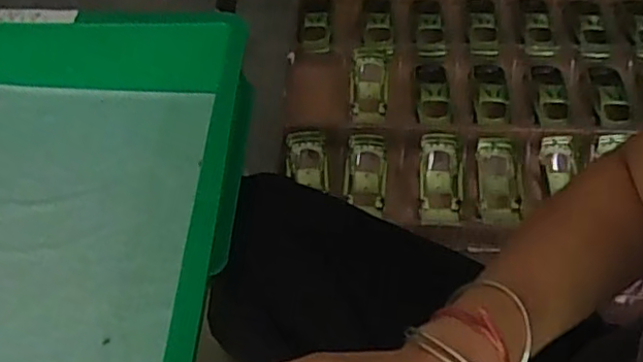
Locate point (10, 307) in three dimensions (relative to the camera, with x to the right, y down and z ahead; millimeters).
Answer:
(-212, 86, 428)

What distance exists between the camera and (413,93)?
88.2cm

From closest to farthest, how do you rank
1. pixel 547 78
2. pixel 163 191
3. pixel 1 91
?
1. pixel 163 191
2. pixel 1 91
3. pixel 547 78

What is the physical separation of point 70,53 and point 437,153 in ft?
1.55

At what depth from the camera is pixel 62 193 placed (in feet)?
1.58

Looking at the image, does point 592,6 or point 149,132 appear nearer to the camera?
point 149,132

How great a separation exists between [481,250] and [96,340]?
1.597 ft

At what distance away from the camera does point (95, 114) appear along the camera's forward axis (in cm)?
51.5

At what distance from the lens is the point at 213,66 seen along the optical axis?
501mm

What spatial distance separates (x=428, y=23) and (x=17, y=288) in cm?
70.6

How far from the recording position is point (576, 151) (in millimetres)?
795

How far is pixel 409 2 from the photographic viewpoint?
3.322ft

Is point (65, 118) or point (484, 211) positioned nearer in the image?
point (65, 118)

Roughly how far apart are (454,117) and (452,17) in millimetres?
175

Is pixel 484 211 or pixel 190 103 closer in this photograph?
pixel 190 103

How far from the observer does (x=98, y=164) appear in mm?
492

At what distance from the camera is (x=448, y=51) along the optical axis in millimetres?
916

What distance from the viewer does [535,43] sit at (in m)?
0.90

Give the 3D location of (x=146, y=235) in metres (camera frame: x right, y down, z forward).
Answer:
(-0.128, 0.040, 0.459)

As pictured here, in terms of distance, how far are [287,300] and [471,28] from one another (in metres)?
0.54

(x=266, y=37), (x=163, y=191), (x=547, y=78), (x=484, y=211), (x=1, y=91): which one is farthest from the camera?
(x=266, y=37)

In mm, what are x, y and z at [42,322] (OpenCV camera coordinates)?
(-187, 95, 422)

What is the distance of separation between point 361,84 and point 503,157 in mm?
225
